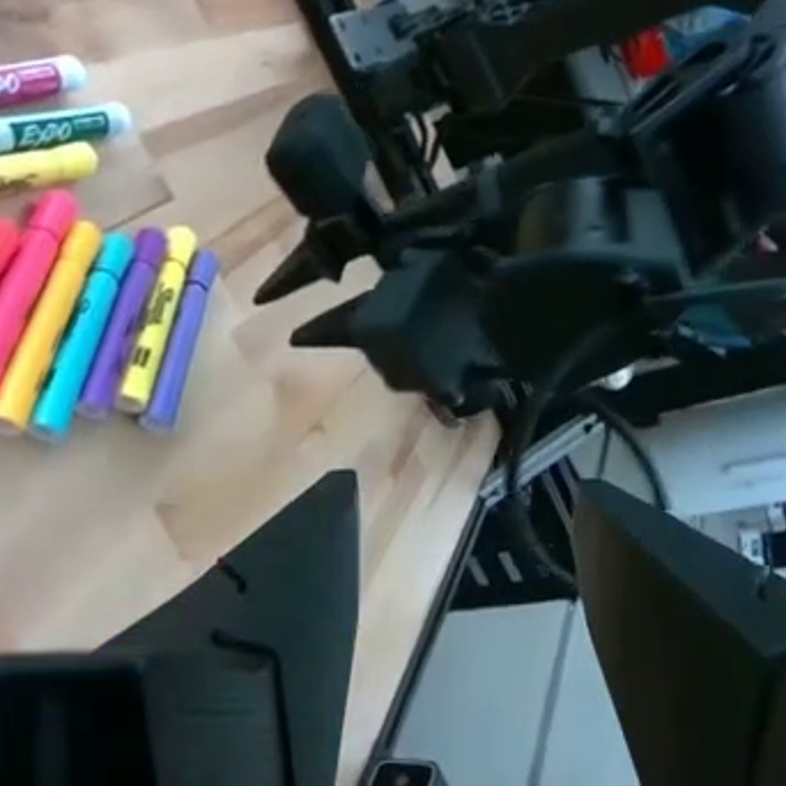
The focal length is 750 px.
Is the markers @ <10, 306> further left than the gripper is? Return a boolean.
true
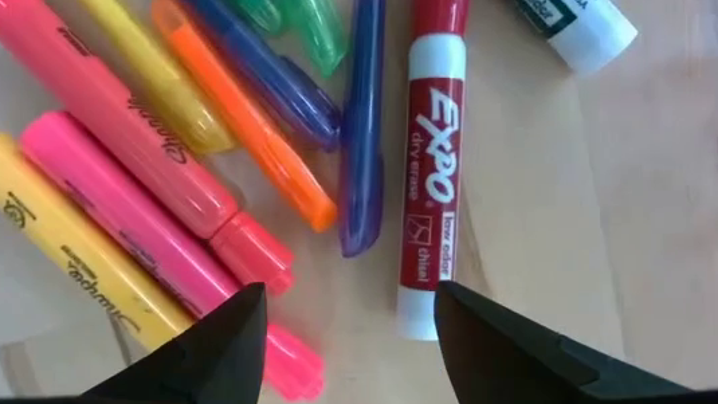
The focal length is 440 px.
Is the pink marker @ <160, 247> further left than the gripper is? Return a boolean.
true
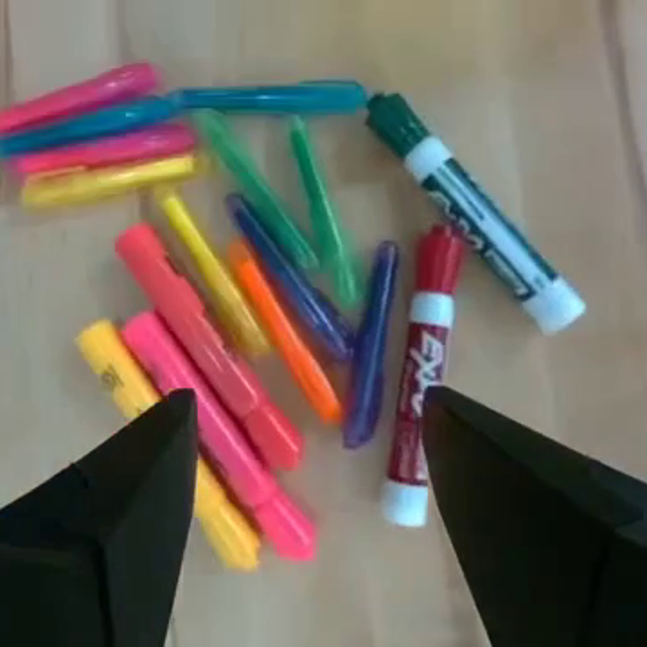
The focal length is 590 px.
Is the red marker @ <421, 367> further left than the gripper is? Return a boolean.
false
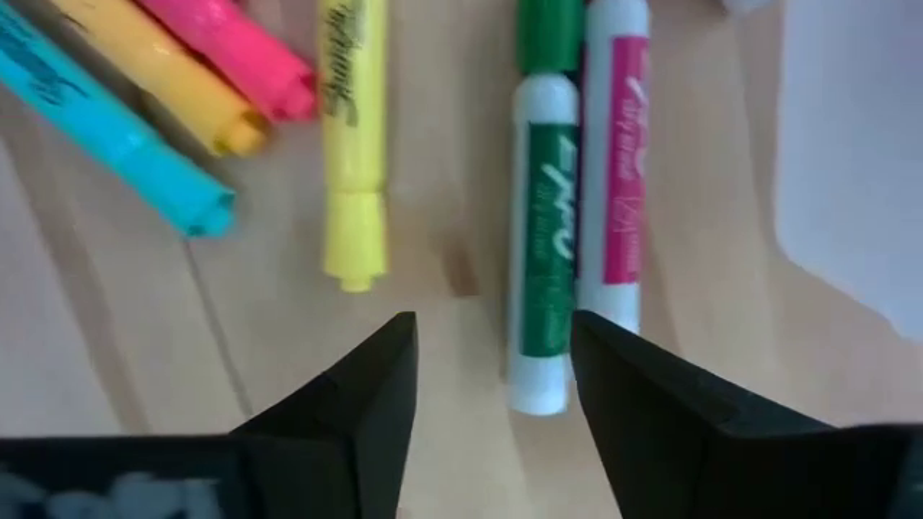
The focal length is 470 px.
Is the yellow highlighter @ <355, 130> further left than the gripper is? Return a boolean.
true
